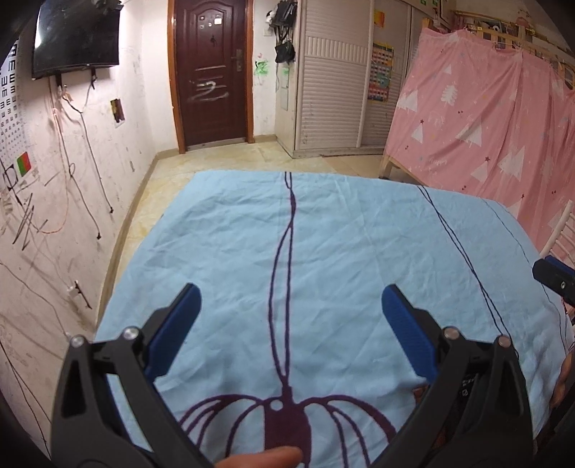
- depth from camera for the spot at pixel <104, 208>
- 97 cm
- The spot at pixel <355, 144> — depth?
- 228 cm
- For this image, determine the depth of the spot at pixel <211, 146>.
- 239 cm
